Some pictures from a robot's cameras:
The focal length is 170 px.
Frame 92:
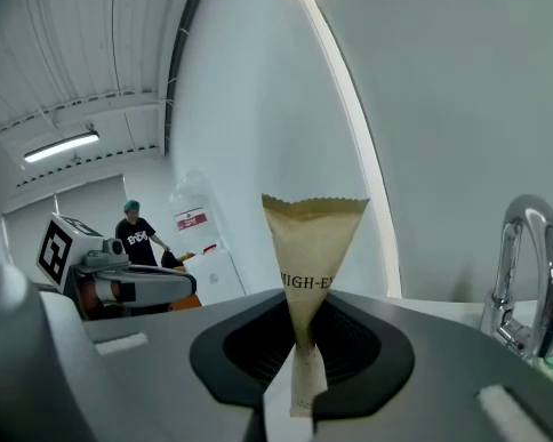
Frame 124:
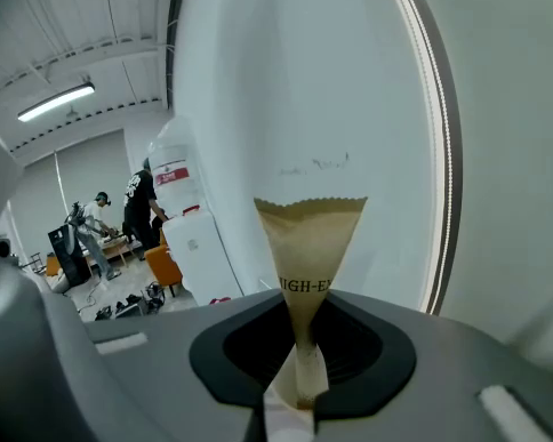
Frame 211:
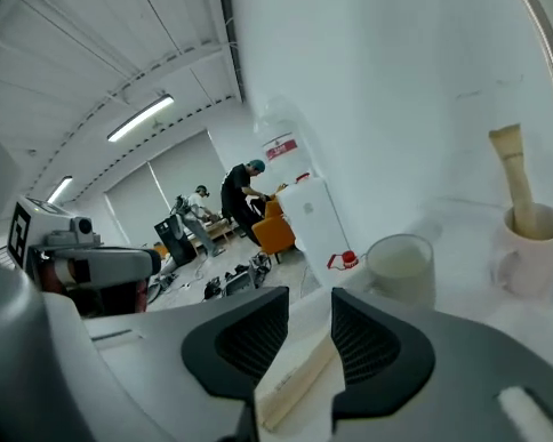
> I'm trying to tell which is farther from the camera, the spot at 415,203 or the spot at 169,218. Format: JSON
{"estimate": "spot at 169,218"}
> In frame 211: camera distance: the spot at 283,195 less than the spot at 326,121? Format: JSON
{"estimate": false}
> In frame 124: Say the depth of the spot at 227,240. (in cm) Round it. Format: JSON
{"estimate_cm": 85}
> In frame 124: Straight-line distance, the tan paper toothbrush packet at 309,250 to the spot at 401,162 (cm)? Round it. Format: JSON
{"estimate_cm": 9}
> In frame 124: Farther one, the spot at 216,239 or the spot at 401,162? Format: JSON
{"estimate": "spot at 216,239"}
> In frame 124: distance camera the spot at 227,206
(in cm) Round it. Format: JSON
{"estimate_cm": 57}
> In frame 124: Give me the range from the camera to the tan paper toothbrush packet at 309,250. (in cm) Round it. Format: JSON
{"estimate_cm": 8}
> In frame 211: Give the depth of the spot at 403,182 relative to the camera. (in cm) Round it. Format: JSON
{"estimate_cm": 36}
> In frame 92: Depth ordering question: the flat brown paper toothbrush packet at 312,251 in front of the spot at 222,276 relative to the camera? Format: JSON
{"estimate": true}
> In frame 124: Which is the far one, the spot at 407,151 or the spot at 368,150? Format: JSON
{"estimate": "spot at 368,150"}
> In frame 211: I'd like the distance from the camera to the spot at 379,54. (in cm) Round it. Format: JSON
{"estimate_cm": 22}
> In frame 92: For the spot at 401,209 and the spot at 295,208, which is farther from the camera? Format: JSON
{"estimate": "spot at 401,209"}
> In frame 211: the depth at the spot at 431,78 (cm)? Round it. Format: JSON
{"estimate_cm": 16}
